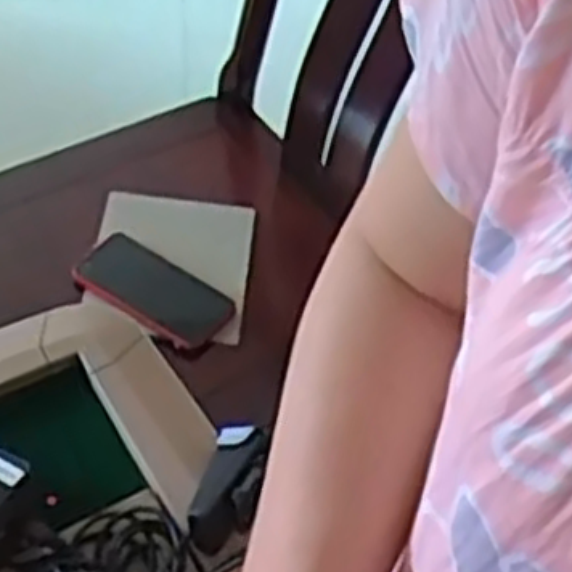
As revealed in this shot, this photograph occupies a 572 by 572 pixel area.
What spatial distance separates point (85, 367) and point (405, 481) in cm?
32.4

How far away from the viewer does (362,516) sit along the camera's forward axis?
0.405 m

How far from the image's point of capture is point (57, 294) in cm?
126.4

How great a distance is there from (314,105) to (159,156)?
200 mm

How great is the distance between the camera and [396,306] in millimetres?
439

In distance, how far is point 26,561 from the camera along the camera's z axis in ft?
1.957

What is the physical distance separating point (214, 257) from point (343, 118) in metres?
0.205

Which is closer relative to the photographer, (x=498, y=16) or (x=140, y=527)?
(x=498, y=16)

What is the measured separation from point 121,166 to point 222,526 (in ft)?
2.304

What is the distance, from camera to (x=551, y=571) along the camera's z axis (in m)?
0.312

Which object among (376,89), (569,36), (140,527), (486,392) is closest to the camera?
(569,36)

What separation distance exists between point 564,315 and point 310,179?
0.921 metres

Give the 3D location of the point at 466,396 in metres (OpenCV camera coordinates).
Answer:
(0.055, 0.034, 0.330)

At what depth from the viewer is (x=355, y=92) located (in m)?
1.127

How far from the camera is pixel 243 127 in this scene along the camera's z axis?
131.1 cm

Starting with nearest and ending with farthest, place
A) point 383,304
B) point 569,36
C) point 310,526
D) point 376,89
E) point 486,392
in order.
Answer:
1. point 569,36
2. point 486,392
3. point 310,526
4. point 383,304
5. point 376,89

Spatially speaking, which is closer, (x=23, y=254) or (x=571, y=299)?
(x=571, y=299)

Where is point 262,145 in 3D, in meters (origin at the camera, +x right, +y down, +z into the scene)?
(-0.028, -0.170, 1.305)

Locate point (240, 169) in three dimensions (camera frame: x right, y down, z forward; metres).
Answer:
(-0.054, -0.139, 1.287)

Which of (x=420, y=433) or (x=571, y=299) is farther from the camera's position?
(x=420, y=433)

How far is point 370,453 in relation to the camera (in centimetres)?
41.3

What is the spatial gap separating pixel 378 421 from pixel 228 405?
64.4 centimetres

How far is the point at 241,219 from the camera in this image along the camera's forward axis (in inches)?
47.70
